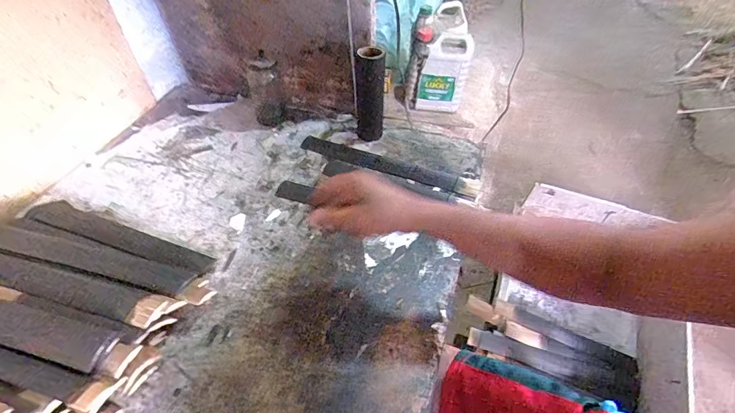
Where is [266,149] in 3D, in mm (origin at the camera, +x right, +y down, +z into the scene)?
(-204, -116, 799)

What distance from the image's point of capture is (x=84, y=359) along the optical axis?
1.392 ft

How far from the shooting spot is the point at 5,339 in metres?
0.435

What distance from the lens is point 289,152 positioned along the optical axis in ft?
2.583

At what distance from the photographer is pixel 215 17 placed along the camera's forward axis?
0.795 m

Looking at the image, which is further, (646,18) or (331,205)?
(646,18)

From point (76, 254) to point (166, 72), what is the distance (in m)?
0.535

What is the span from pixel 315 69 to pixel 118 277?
528 millimetres

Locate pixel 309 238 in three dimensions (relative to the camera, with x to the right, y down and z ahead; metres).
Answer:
(-0.094, 0.053, 0.642)

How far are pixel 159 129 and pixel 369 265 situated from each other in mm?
566

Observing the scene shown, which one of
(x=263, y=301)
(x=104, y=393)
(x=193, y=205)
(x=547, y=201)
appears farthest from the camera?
(x=547, y=201)

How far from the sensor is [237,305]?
0.562m

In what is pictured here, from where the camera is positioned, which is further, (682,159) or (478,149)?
(682,159)

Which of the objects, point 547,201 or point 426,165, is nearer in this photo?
point 426,165

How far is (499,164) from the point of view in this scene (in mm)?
1276

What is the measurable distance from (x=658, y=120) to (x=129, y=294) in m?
1.550

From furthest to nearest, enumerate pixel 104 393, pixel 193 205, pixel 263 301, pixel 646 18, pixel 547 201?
pixel 646 18 > pixel 547 201 > pixel 193 205 > pixel 263 301 > pixel 104 393

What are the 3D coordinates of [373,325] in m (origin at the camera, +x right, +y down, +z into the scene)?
(0.009, 0.161, 0.536)

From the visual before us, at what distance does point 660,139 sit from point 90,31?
5.126 feet

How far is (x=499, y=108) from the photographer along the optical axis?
138.6 centimetres

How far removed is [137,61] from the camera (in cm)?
85.0

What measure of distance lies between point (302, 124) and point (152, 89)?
369 mm

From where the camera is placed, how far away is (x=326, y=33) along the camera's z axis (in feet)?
2.452
